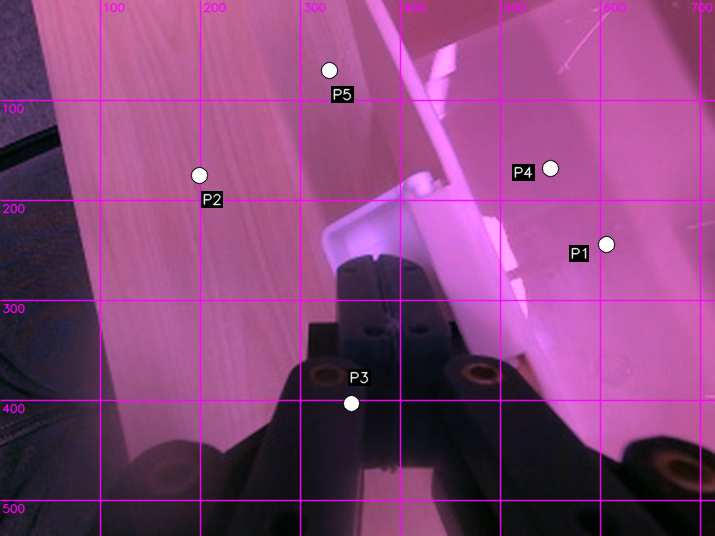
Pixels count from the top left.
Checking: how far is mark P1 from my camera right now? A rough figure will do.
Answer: 0.21 m
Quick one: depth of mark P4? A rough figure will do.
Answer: 0.21 m
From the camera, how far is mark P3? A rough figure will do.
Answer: 0.07 m
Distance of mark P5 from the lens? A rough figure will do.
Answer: 0.23 m
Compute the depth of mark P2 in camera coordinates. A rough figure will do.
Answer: 0.23 m
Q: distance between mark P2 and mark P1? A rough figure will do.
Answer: 0.18 m
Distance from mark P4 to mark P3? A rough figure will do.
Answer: 0.18 m
